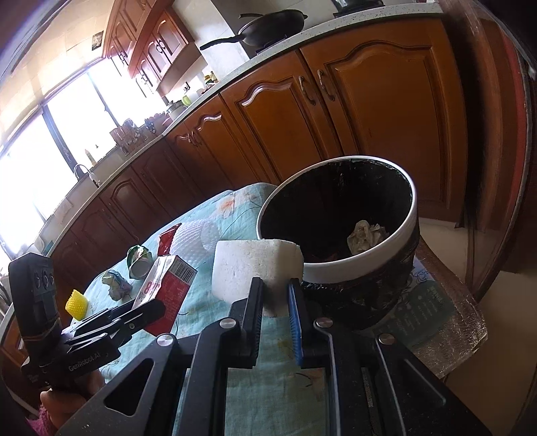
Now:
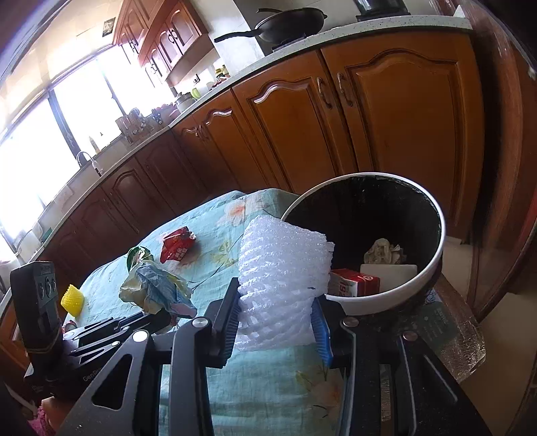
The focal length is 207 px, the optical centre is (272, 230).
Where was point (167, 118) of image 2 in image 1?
[160, 126]
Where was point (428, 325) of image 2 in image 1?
[422, 304]
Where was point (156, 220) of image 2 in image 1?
[154, 225]
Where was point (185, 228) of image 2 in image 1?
[180, 224]
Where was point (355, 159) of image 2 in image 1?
[342, 151]
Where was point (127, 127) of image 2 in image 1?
[121, 138]
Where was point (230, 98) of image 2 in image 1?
[218, 103]
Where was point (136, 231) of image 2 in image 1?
[135, 239]
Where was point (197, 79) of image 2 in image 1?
[187, 87]
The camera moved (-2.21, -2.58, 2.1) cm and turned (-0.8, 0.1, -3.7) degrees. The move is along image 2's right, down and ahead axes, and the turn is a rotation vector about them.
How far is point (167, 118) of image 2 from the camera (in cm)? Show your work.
Same point in image 1: (160, 126)
Lens distortion: too large to triangulate
Depth by eye ≈ 155.5 cm
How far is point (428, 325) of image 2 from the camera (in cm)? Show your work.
Same point in image 1: (422, 304)
Lens distortion: too large to triangulate
Depth by eye ≈ 26.8 cm
